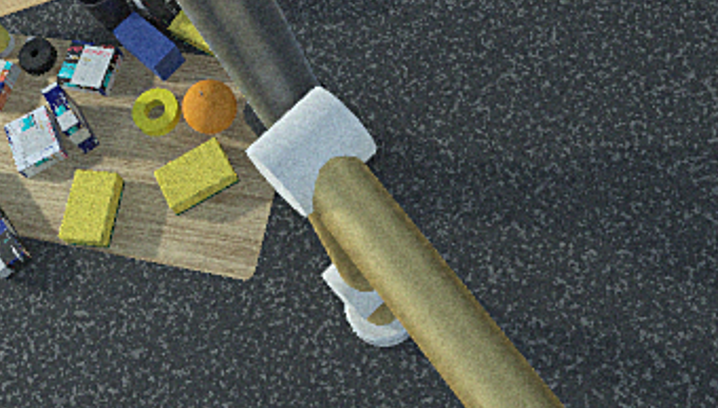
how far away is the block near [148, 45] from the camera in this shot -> It's about 1.27 m away.
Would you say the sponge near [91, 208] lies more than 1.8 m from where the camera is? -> No.
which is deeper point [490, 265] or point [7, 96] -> Point [7, 96] is deeper.
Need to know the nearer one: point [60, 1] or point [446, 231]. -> Point [446, 231] is the nearer one.
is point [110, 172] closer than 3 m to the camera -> Yes.
